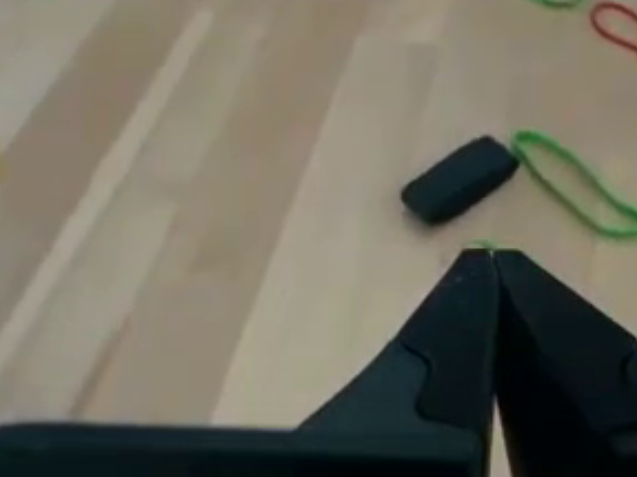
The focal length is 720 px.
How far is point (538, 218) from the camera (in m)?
0.335
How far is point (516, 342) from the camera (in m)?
0.086
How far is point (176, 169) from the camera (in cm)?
33.9
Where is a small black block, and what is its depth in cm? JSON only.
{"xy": [476, 167], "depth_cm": 33.5}
